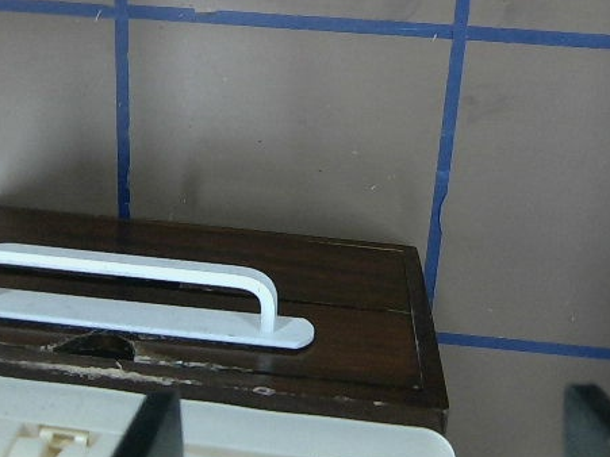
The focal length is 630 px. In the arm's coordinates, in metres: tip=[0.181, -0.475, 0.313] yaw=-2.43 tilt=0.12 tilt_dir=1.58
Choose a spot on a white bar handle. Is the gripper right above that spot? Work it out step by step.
White bar handle: at (29, 256)
Going straight down, the gripper lands at: (373, 168)
Offset right in the picture: about -0.178 m
Offset up in the picture: about -0.013 m
Picture right, in the arm's axes = (cos(yaw), sin(yaw)) = (cos(-2.43), sin(-2.43)) = (-0.757, -0.653)
Picture up, in the arm's axes = (-sin(yaw), cos(yaw)) = (0.653, -0.757)
Move = offset right * picture right + offset up * picture up = -0.178 * (-0.757, -0.653) + (-0.013) * (0.653, -0.757) = (0.126, 0.126) m
Goal = tip + move = (0.181, -0.475) + (0.126, 0.126) = (0.307, -0.349) m
Length of the move = sqrt(0.126^2 + 0.126^2) = 0.178 m
Lined up (within 0.02 m)? 0.178 >= 0.02, so no
